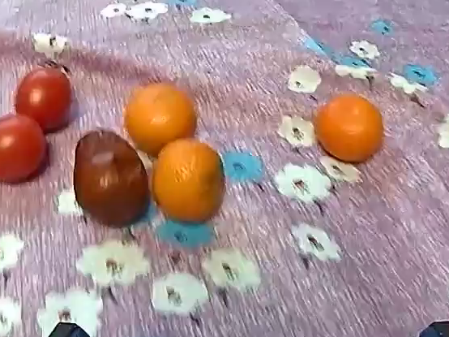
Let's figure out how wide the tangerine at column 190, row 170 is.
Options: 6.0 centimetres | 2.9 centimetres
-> 2.9 centimetres
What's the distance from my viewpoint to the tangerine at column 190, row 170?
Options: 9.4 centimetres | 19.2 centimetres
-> 19.2 centimetres
